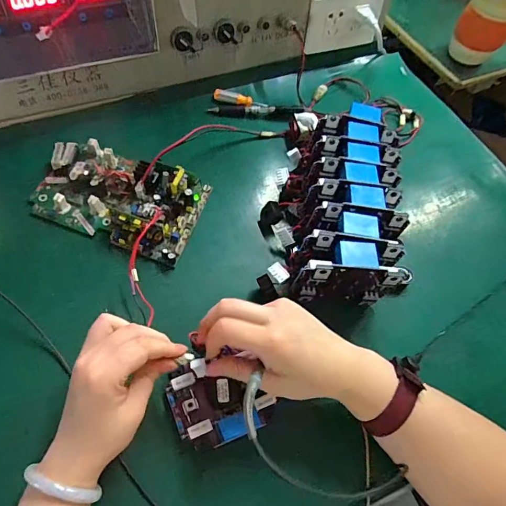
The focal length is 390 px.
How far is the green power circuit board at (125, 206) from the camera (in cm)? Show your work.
Endpoints: (48, 165), (196, 225)
True size ~ 19.2 cm
Size in pixels = sqrt((196 - 48)**2 + (225 - 165)**2) = 160 px
Depth = focal length * true size / size in pixels = 390 * 19.2 / 160 = 46.8 cm
